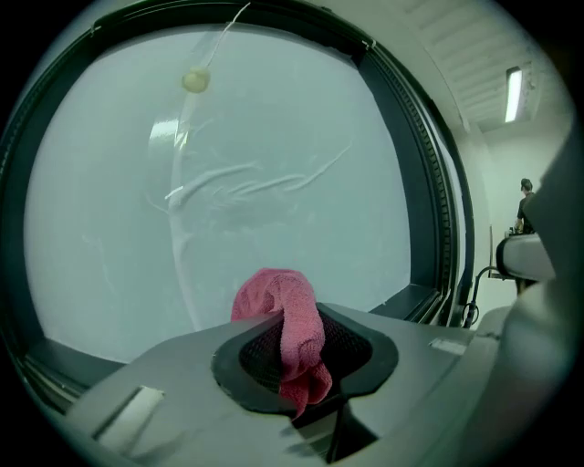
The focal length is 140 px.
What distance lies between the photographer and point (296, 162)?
0.15 meters

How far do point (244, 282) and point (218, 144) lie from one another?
145mm

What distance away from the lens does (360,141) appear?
0.653 feet

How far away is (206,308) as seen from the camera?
11.1 cm

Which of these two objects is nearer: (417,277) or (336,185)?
(336,185)

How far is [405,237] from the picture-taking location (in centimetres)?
23.8

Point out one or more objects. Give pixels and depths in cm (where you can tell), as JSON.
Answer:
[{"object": "cloth", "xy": [290, 319], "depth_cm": 8.8}, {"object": "person", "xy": [526, 195]}, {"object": "bottom rail", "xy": [405, 298], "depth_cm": 20.0}]

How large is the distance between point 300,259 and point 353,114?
283 mm

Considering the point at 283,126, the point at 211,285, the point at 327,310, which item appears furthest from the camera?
the point at 283,126

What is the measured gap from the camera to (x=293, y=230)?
14.7 centimetres

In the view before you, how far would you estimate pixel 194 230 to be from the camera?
111 mm

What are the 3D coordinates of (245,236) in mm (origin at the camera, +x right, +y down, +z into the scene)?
(-45, 2, 128)

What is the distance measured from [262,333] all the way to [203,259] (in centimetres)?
8.7

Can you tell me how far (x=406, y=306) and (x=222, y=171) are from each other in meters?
0.33

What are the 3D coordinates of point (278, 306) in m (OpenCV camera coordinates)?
(-0.011, 0.056, 0.099)

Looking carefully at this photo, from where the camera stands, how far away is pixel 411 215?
0.24m

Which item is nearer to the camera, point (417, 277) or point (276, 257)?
point (276, 257)

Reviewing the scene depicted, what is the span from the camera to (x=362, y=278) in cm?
18.5
